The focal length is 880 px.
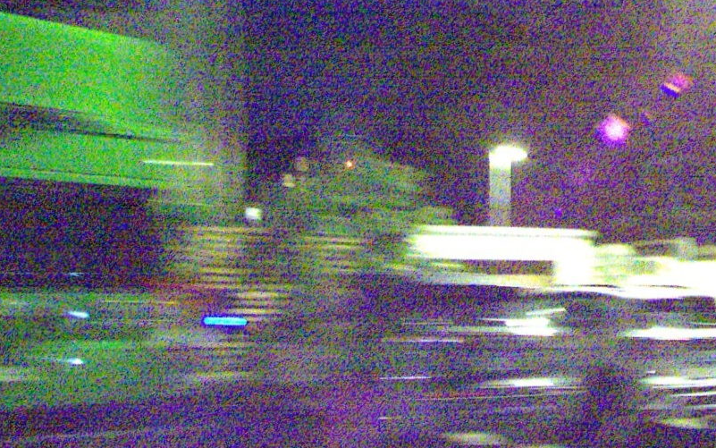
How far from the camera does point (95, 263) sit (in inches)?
239

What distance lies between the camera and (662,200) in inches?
935

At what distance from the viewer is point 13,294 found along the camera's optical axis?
18.8 feet

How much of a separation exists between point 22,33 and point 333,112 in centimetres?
735

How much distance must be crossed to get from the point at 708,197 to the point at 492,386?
1571 cm

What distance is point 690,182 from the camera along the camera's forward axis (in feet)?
69.9

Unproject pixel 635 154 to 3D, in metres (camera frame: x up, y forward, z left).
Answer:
(1.83, 23.44, -7.58)

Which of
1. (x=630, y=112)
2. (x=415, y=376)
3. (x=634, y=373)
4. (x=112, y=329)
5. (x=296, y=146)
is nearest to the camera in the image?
(x=112, y=329)

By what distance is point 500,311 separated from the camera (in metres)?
7.39

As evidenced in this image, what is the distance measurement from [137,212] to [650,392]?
490cm

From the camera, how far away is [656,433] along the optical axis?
8.98m

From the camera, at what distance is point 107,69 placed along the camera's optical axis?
6.30 metres

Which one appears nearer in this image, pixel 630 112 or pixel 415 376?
pixel 415 376

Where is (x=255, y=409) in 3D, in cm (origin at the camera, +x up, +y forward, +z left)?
(-202, 1007, 113)

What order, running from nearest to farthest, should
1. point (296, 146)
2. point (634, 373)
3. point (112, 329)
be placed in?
point (112, 329) < point (634, 373) < point (296, 146)

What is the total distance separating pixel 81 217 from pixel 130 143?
0.58 meters

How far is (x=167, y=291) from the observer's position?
6.21 metres

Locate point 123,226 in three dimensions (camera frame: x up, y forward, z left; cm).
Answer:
(-3, 623, 155)

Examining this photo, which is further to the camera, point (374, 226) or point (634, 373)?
point (374, 226)

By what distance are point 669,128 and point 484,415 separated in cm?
1691

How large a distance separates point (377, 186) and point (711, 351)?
569 cm

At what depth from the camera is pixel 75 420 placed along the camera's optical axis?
597 centimetres

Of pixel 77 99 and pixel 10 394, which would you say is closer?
pixel 10 394
